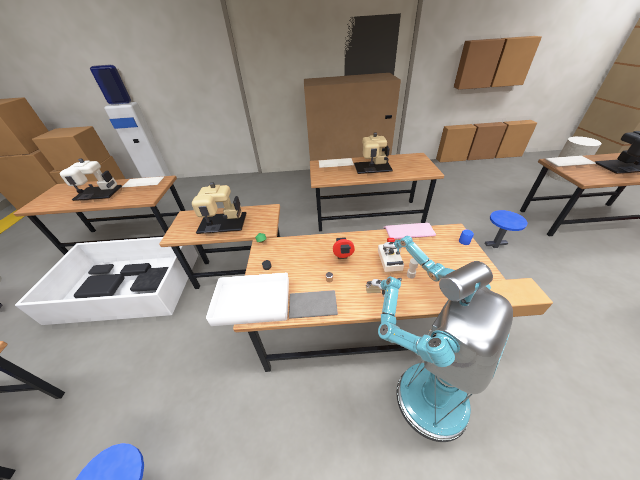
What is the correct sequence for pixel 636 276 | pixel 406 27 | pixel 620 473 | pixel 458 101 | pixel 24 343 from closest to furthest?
1. pixel 620 473
2. pixel 24 343
3. pixel 636 276
4. pixel 406 27
5. pixel 458 101

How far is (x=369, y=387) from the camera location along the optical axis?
2.07 metres

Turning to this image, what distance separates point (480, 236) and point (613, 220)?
1.54 meters

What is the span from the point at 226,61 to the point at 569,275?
5.31 metres

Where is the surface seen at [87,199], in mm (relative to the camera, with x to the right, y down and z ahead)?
(-2737, -477, 3060)

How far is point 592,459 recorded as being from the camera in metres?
1.68

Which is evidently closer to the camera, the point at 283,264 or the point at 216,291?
the point at 216,291

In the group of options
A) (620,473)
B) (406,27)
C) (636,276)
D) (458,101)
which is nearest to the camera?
(620,473)

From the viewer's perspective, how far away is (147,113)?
14.388 feet

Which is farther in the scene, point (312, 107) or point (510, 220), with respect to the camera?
point (312, 107)

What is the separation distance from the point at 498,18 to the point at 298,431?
5748 mm

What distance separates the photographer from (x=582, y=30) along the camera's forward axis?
3.97 meters

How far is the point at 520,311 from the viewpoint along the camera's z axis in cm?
157.3

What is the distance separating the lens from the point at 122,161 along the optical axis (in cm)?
488.8

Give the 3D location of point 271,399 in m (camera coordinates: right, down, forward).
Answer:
(-0.381, 1.254, 2.043)

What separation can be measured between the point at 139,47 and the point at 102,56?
591mm

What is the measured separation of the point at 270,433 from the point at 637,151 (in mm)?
4448

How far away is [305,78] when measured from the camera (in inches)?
162.89

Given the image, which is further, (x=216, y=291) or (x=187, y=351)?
(x=187, y=351)

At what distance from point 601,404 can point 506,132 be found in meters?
4.46

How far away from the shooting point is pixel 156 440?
187.9cm

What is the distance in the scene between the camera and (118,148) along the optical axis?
4730 millimetres

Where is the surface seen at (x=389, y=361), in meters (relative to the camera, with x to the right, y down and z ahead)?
(0.593, 1.037, 2.218)
